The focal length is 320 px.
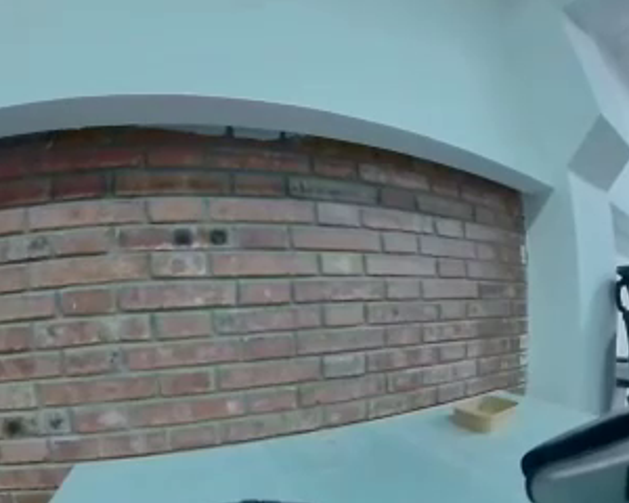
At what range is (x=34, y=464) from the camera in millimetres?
373

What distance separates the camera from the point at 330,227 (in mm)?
751

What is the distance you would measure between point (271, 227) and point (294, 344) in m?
0.258

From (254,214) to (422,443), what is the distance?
1.943 ft

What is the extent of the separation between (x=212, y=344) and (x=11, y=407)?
1.423 ft

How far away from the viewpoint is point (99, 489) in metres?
0.338

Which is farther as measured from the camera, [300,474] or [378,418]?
[378,418]

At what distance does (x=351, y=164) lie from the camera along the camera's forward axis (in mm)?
809

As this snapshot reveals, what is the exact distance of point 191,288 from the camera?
0.592m

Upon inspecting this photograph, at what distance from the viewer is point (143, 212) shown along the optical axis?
58.3 centimetres

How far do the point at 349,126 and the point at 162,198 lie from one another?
41.1 centimetres

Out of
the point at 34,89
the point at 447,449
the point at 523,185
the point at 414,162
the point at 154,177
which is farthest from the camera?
the point at 523,185

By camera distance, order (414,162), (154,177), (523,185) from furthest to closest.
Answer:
(523,185)
(414,162)
(154,177)

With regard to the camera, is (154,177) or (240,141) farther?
(240,141)

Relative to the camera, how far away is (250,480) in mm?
413

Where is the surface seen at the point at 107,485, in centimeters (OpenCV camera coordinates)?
(-34.2, 37.2, 35.5)

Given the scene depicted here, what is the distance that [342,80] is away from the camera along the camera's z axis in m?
0.673

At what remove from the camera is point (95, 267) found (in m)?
0.523

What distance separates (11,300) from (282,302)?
0.550 metres

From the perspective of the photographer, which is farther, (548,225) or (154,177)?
(548,225)

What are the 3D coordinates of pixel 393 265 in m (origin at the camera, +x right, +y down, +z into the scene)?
(0.197, 0.030, 0.808)

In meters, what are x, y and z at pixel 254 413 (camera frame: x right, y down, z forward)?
(-0.120, 0.335, 0.588)

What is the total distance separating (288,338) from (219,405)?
205mm
